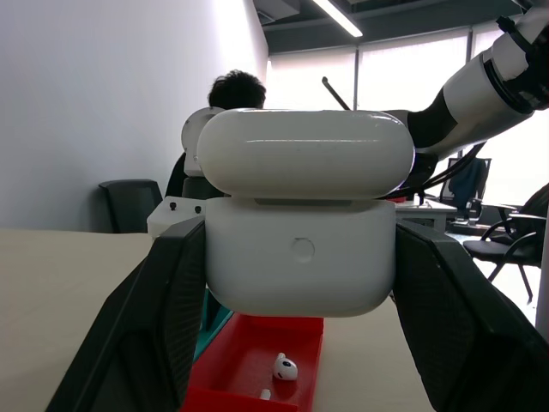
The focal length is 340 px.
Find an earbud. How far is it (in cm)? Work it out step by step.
Position in the image: (285, 369)
Edges: (285, 355), (285, 380)
Size in pixels = 380 - 355 = 25 px
Real size ≈ 2.2 cm
Depth = focal length * real size / size in pixels = 340 * 2.2 / 25 = 29.9 cm
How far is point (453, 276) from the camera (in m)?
0.065
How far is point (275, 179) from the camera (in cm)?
8.1
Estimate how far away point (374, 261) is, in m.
0.085
